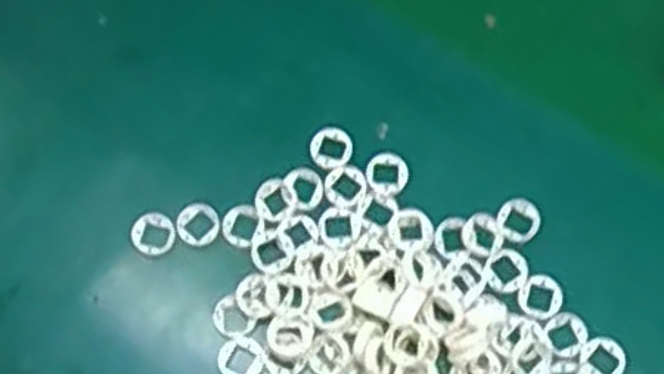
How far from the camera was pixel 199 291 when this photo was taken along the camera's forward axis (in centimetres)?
48.3

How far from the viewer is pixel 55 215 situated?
499 mm

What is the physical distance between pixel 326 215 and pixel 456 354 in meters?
0.10

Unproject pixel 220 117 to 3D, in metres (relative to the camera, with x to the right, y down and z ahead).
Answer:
(-0.059, -0.037, 0.517)

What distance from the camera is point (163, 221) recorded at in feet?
1.61

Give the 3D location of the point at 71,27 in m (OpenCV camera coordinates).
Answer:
(-0.143, -0.087, 0.539)

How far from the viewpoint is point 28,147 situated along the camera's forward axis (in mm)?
518

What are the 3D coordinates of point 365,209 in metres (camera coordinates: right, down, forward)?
(0.017, 0.012, 0.495)

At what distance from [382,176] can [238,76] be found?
0.10 meters

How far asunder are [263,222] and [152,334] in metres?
0.08

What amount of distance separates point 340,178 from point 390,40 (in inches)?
3.54

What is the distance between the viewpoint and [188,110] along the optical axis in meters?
0.52

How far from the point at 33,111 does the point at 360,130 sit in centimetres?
17.8

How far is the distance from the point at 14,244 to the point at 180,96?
0.12m

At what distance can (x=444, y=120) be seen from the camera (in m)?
0.52

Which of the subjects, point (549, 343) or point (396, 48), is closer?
point (549, 343)

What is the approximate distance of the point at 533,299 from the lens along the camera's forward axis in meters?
0.48

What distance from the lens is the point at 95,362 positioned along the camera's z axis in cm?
46.3

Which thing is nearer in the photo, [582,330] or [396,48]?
[582,330]

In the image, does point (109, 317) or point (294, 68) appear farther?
point (294, 68)

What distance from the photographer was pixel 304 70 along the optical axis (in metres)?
0.52
